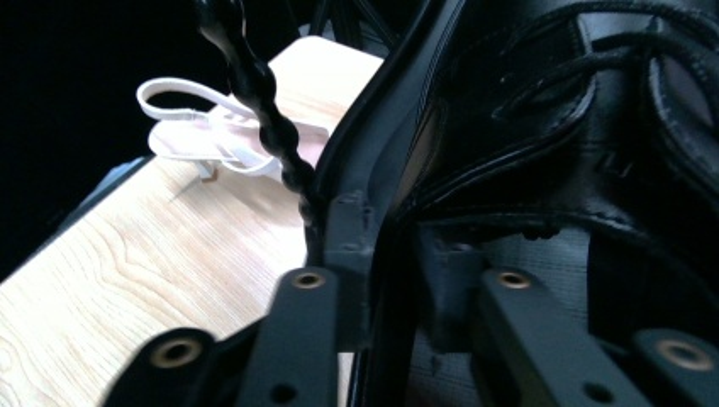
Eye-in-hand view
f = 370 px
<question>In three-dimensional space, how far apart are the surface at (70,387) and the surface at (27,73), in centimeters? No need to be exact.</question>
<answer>They're about 76 centimeters apart.</answer>
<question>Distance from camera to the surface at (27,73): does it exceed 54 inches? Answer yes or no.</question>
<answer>No</answer>
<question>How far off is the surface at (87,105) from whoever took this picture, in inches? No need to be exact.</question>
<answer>About 33 inches from the camera.</answer>
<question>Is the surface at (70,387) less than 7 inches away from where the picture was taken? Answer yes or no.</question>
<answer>No</answer>
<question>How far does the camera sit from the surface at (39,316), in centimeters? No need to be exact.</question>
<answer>33 centimeters.</answer>
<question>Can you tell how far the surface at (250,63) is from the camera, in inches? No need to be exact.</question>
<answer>Its depth is about 5 inches.</answer>
